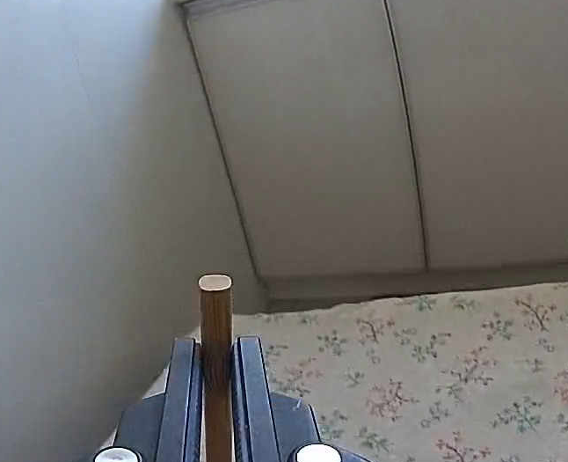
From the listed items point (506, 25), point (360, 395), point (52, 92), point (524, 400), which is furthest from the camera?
point (506, 25)

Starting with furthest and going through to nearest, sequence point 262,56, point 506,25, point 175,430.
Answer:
1. point 262,56
2. point 506,25
3. point 175,430

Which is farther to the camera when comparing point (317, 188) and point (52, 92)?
point (317, 188)

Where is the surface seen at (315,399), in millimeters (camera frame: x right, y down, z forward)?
(36, 182, 566)

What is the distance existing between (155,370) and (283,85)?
0.588 meters

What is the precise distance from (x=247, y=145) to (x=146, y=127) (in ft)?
0.945

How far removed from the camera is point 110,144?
786 millimetres

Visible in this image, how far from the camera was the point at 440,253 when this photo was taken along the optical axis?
43.97 inches

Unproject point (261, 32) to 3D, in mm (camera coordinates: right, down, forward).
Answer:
(-38, -384, 996)

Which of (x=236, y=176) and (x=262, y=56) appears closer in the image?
(x=262, y=56)

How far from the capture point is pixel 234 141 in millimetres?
1126

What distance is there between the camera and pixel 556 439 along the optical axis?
0.435 metres

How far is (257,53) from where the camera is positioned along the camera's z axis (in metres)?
1.019

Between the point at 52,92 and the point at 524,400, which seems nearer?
the point at 524,400

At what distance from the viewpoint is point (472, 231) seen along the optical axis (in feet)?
3.512

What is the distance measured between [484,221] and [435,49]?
36.0cm

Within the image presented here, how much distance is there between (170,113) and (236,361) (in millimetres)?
896

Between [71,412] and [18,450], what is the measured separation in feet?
0.359

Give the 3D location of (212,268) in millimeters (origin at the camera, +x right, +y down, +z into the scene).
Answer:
(-143, 76, 1075)

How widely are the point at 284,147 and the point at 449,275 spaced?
0.451m

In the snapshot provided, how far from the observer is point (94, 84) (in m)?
0.753

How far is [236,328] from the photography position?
2.330 ft

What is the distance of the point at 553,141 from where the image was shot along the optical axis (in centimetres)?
93.6
